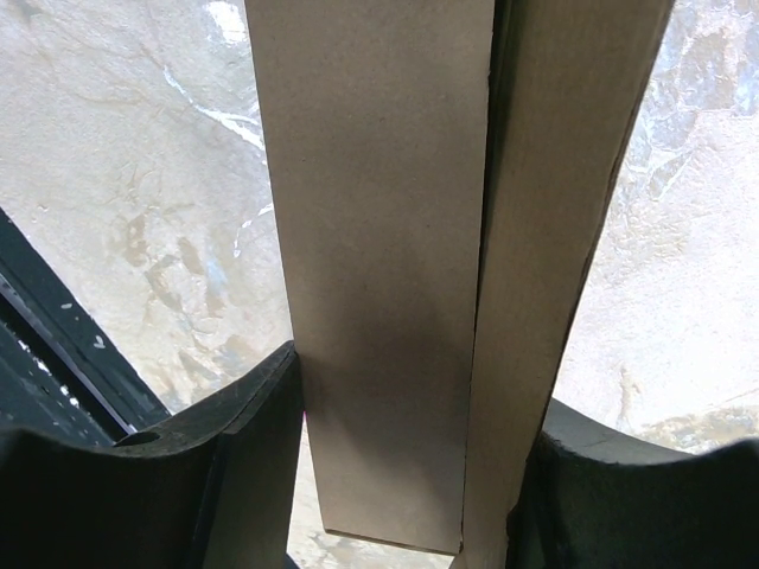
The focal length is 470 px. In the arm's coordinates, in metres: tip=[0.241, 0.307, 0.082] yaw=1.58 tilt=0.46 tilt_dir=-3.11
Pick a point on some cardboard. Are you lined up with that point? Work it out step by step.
Cardboard: pixel (372, 88)
Where the gripper would land: (384, 347)
Error right in the image: about -0.001 m
Error up in the image: about 0.076 m
Image right, in the arm's axes = (cos(yaw), sin(yaw)) = (cos(1.58), sin(1.58)) = (-0.009, 1.000)
Image up, in the arm's axes = (-sin(yaw), cos(yaw)) = (-1.000, -0.009)
Move = error right * image right + error up * image up = -0.001 * (-0.009, 1.000) + 0.076 * (-1.000, -0.009) = (-0.076, -0.002) m
Goal = tip + move = (0.241, 0.307) + (-0.076, -0.002) = (0.165, 0.305) m
Length of the move = sqrt((-0.076)^2 + (-0.002)^2) = 0.076 m
Lined up (within 0.02 m)? 0.076 >= 0.02, so no
